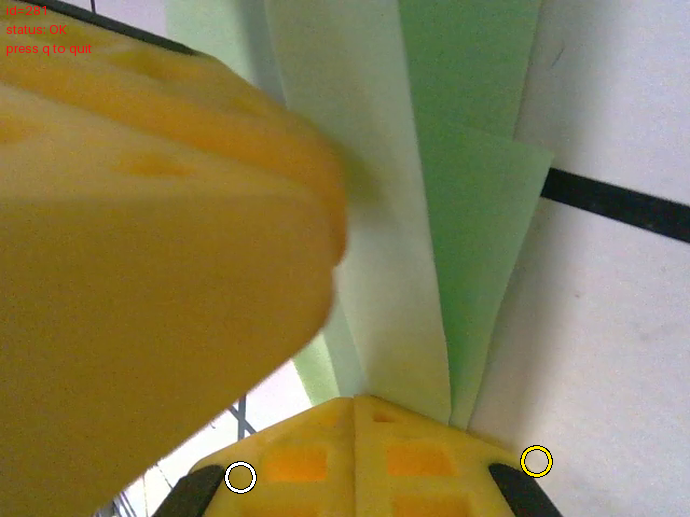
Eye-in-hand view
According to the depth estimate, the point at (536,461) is 6.7 cm from the camera.
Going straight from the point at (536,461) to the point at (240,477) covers 4.6 cm.
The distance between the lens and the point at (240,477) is 6.1 cm.
